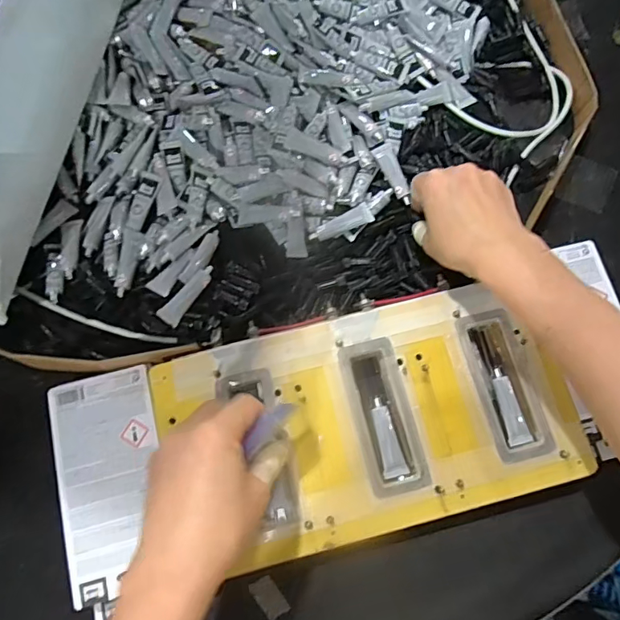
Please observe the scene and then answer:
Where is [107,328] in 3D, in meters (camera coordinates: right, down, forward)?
(-0.172, 0.015, 0.410)

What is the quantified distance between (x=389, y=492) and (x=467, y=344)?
129 mm

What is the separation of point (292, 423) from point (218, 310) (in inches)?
4.54

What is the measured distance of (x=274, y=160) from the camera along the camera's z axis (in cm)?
43.7

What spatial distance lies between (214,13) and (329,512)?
477 mm

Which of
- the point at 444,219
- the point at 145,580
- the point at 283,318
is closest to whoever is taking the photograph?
the point at 145,580

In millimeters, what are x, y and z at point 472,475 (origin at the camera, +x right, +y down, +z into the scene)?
(120, 123, 358)

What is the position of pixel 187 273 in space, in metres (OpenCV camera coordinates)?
(-0.104, -0.031, 0.409)

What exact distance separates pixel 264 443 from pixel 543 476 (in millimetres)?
212

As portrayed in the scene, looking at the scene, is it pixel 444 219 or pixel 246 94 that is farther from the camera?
pixel 246 94

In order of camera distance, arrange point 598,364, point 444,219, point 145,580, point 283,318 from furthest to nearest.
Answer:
1. point 283,318
2. point 444,219
3. point 598,364
4. point 145,580

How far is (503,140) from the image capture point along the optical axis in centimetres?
46.6

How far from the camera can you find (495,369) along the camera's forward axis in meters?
0.38

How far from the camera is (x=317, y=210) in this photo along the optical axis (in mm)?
435

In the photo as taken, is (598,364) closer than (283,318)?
Yes

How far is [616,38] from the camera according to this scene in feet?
1.64

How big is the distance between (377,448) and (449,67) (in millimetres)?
372

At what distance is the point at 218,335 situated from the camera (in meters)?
0.40

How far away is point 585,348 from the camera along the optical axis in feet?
0.94

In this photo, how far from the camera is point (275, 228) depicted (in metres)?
0.43

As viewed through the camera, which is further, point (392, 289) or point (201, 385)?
point (392, 289)

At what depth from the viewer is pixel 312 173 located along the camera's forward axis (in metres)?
0.44

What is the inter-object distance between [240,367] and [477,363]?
186 millimetres
